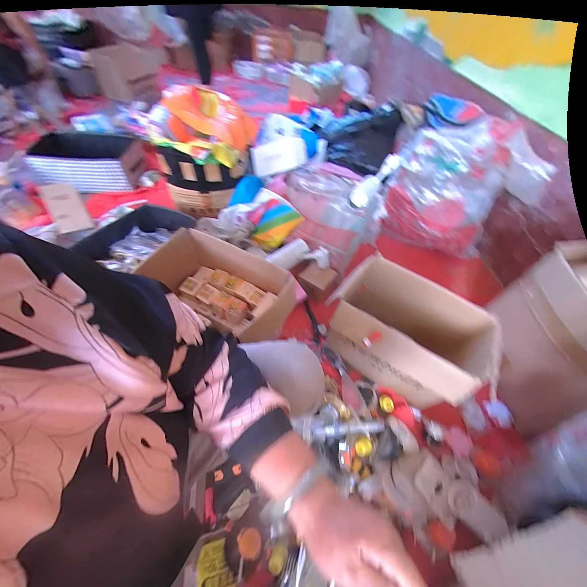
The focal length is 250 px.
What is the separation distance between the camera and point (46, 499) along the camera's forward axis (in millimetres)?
148

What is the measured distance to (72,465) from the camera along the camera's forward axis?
0.16 m

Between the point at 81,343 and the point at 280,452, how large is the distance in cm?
21.2

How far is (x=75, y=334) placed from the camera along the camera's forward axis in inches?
5.98

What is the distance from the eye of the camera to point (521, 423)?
30.97 inches

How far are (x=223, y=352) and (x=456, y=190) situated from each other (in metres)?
0.99

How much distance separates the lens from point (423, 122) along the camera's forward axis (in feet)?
3.87

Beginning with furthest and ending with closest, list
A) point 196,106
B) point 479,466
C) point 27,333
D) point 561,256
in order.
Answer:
point 196,106 > point 479,466 > point 561,256 > point 27,333

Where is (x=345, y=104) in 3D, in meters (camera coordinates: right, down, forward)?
(0.456, -1.650, 2.178)

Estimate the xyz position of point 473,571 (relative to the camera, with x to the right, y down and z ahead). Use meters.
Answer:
(0.294, 0.453, 0.406)

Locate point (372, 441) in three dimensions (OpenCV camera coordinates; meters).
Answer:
(0.219, 0.408, 0.685)

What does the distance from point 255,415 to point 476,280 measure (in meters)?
1.25

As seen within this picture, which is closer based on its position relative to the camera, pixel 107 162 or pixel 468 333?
pixel 468 333

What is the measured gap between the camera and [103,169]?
1.27 m

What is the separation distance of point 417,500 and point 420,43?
2.41 meters

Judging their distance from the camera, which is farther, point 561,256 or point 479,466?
point 479,466

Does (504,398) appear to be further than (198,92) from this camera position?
No

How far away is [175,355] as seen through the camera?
25.2 cm

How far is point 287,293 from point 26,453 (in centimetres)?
49.6

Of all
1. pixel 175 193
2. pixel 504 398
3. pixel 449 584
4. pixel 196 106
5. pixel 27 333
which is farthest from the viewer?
pixel 196 106

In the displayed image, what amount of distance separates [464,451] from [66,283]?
3.231 feet

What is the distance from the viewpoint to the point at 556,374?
2.258 ft

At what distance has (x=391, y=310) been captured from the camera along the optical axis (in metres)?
0.85
